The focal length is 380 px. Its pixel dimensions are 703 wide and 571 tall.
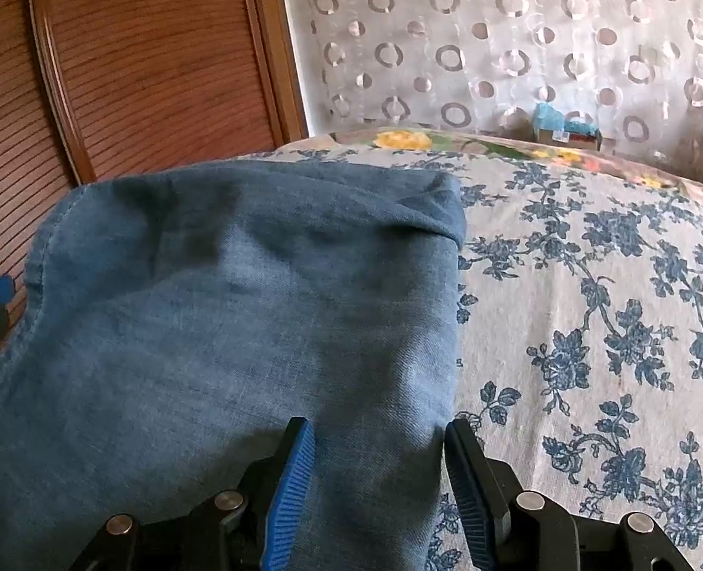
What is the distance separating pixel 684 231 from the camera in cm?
17.5

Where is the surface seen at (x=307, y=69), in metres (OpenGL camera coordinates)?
(-0.263, 1.250, -2.002)

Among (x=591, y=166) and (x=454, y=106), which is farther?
(x=454, y=106)

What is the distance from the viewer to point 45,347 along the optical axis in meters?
0.151

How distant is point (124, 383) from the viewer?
13.5cm

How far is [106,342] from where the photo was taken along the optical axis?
6.03 inches

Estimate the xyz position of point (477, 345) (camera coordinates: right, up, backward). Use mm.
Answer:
(46, -22, -138)

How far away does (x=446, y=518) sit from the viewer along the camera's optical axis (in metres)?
0.095

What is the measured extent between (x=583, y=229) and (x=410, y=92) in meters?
1.951

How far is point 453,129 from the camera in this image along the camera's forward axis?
188.8cm

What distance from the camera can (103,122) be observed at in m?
0.662

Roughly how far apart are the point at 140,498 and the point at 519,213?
222mm

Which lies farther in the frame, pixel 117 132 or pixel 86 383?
pixel 117 132

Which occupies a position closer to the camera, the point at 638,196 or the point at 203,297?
the point at 203,297

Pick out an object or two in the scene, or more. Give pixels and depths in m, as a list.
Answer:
- floral bedspread (660, 346): 0.119 m

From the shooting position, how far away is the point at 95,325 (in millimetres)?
161

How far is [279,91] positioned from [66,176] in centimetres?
76.0

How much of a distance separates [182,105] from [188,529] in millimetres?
1021
